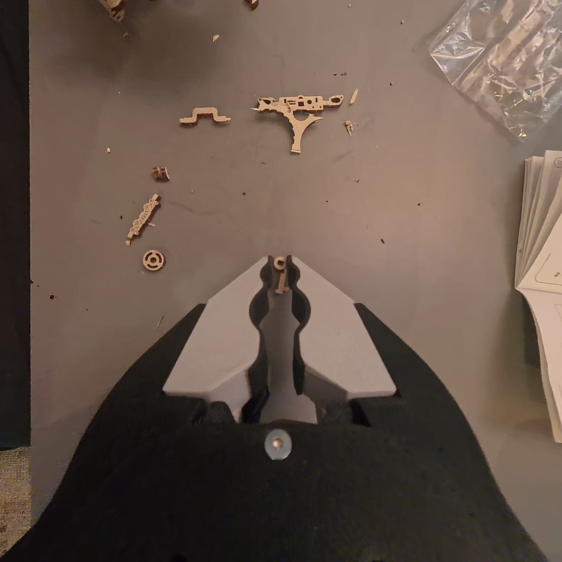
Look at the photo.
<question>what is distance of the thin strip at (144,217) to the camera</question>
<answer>15.0 centimetres</answer>
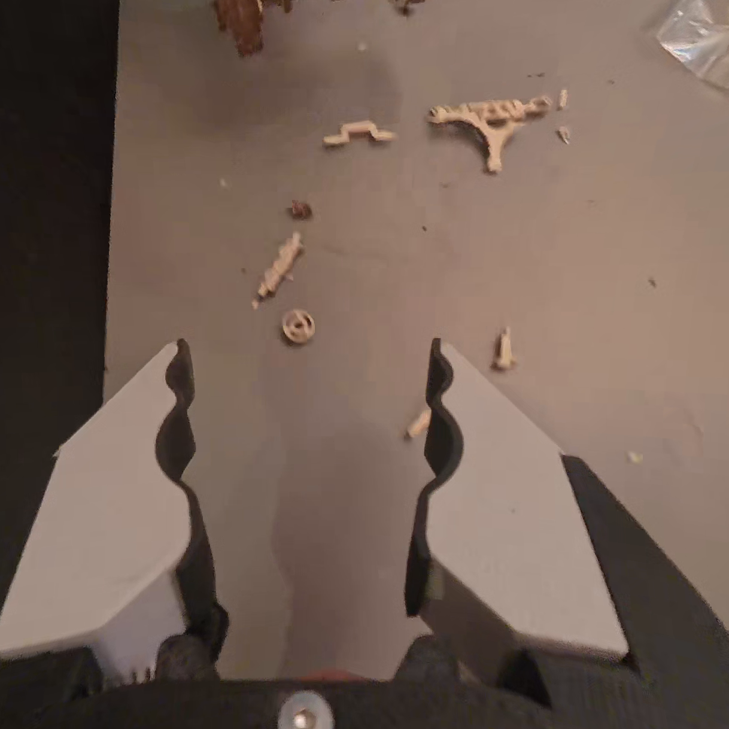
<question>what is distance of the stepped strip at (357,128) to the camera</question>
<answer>22.9 centimetres</answer>
